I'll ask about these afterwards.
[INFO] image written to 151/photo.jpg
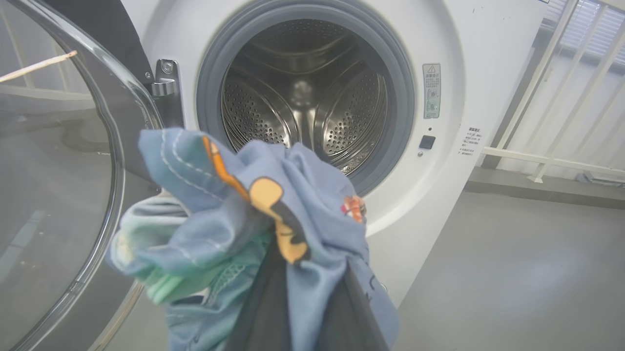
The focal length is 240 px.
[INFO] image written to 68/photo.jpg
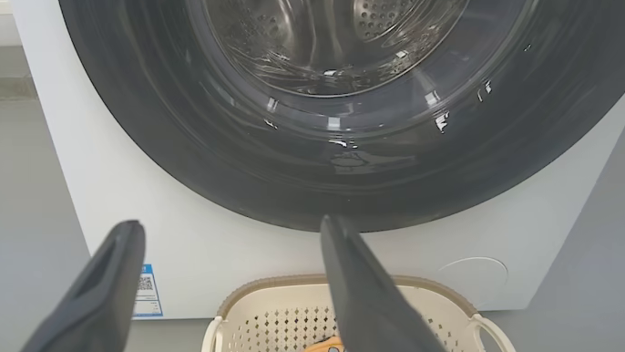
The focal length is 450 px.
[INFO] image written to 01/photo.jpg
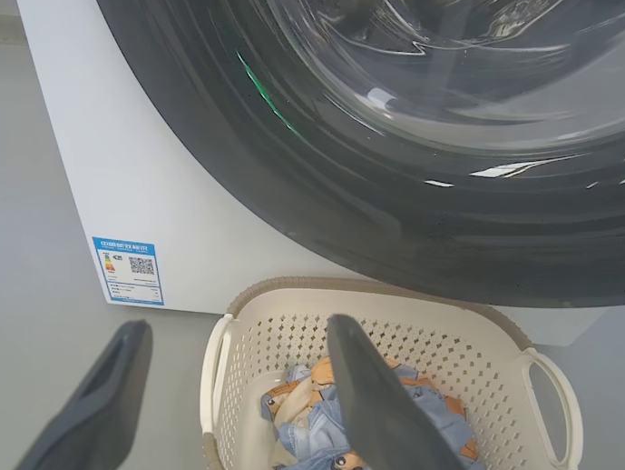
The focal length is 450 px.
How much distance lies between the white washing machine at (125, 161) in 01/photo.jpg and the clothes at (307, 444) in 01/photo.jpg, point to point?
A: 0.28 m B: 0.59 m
A
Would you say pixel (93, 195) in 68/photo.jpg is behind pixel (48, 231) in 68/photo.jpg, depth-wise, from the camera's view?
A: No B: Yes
A
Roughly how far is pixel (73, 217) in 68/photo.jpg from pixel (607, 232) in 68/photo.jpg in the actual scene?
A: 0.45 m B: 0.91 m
B
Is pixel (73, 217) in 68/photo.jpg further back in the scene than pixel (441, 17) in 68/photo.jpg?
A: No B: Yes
B
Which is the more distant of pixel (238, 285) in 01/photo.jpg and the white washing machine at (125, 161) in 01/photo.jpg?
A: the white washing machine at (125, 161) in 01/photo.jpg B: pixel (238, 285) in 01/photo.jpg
B
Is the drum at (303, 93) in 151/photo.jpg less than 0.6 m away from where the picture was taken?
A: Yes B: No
A
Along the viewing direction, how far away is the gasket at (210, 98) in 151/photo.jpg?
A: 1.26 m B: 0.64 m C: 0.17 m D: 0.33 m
D
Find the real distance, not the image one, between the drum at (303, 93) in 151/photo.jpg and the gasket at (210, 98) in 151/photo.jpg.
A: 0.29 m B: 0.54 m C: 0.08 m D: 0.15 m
D
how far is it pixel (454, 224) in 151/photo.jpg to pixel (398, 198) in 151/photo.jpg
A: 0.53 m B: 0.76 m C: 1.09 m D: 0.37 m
B
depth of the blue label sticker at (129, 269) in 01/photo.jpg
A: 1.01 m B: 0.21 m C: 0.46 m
C
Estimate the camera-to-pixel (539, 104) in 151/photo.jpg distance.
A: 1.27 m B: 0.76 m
A
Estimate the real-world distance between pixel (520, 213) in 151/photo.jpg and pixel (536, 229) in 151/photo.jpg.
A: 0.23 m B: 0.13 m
B
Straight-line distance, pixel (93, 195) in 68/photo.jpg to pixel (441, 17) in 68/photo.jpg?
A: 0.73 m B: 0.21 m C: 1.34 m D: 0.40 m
D
